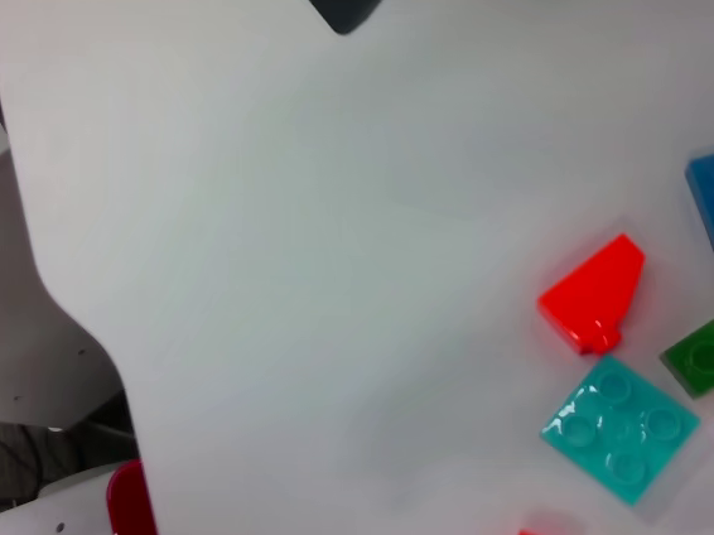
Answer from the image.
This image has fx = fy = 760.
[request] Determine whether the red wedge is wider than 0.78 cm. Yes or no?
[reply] Yes.
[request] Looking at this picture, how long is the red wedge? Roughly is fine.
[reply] Maybe 3 cm.
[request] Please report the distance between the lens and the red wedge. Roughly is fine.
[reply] 22 cm from the camera.
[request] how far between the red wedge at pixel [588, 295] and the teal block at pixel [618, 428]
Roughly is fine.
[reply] Approximately 4 cm.
